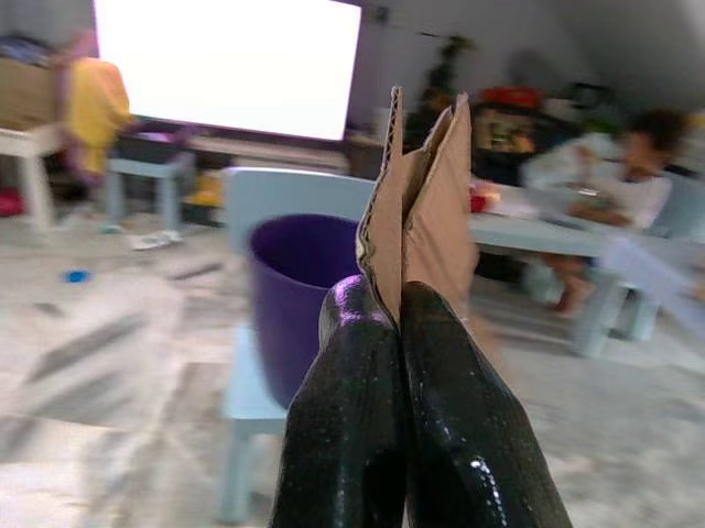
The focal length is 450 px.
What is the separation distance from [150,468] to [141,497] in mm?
65

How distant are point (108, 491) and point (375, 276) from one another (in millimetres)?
1053

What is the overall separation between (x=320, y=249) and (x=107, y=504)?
2.131ft

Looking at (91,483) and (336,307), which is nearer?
(336,307)

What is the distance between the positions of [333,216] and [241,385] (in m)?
0.361

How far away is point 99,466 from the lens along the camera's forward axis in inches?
36.71

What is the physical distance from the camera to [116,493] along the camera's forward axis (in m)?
0.892

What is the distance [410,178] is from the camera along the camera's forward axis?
0.126 meters

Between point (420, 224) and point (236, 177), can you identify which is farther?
point (236, 177)

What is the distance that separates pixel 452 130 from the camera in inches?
5.31

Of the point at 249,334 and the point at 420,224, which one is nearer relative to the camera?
the point at 420,224

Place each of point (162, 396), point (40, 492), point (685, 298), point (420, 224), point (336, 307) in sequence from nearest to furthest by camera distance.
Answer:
point (336, 307)
point (420, 224)
point (685, 298)
point (40, 492)
point (162, 396)

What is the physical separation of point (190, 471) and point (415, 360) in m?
1.052

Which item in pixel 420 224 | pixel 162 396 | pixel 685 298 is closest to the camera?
pixel 420 224

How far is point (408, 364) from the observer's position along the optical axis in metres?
0.069

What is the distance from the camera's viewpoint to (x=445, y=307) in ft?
0.254

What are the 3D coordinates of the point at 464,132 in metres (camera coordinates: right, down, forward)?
(0.036, -0.042, 0.144)

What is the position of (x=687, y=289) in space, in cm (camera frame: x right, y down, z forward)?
(37.0, 3.1, 48.9)

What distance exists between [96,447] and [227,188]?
0.635 meters

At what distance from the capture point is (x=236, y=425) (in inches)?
30.39

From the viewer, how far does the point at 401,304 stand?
0.272ft

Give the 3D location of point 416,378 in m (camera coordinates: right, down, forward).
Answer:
(0.009, 0.017, 0.065)

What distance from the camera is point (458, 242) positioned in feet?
0.496
